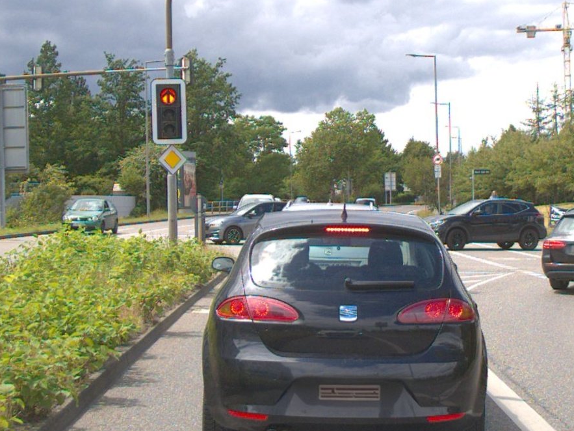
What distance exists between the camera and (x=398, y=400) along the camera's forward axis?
5807mm

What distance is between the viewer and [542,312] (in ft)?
48.6

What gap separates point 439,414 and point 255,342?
110 cm

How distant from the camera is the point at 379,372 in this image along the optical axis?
5.80 meters

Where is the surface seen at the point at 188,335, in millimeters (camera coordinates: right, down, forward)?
(-1115, 1290, 11948)

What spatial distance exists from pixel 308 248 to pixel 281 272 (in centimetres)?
88

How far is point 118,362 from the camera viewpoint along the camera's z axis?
9.00m

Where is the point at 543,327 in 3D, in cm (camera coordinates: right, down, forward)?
(319, 132, 1297)

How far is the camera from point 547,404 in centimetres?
812

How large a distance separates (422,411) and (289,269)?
47.7 inches

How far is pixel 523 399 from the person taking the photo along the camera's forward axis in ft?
27.4

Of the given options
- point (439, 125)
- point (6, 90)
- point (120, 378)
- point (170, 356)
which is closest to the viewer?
point (120, 378)

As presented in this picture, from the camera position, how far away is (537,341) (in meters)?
11.8

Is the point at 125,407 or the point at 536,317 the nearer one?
the point at 125,407

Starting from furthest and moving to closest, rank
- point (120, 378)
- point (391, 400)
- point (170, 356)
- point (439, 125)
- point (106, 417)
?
point (439, 125), point (170, 356), point (120, 378), point (106, 417), point (391, 400)

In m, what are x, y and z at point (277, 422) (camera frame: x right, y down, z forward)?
(-0.05, 1.10, 5.87)

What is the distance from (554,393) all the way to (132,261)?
27.6 feet

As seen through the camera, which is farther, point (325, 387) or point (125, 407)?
point (125, 407)

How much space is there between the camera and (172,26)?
1976 cm

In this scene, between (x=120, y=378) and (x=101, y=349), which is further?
(x=120, y=378)

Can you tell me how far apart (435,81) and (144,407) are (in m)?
61.2

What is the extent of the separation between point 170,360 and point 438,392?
15.6 ft

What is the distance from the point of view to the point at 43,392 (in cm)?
661
